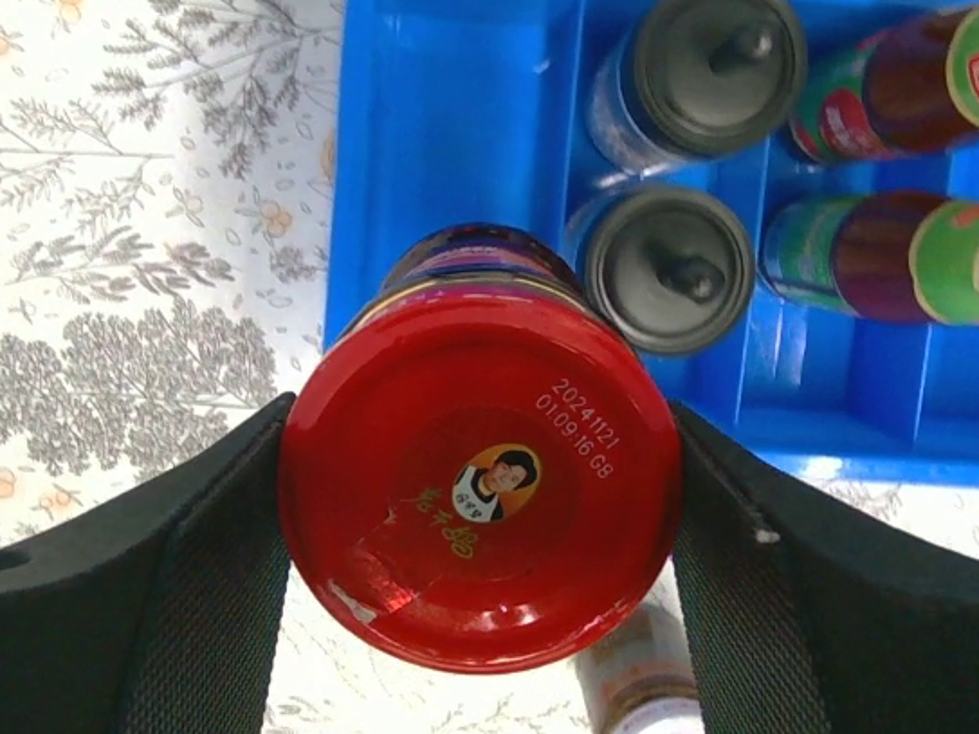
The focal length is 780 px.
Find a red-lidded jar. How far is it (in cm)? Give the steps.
Location: (480, 471)
Edge pixels: (332, 349), (646, 592)
Span in pixels = √((646 - 332)² + (592 - 349)²) = 397 px
True span ≈ 6.5 cm
Distance from the camera = focal length · true span / span in pixels = 780 · 6.5 / 397 = 12.8 cm
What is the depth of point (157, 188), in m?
0.375
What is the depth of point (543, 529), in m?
0.127
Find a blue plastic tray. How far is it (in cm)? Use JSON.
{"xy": [485, 20], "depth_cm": 36.5}
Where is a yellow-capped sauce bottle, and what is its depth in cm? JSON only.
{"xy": [958, 78], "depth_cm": 24.9}
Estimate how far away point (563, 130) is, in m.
0.331
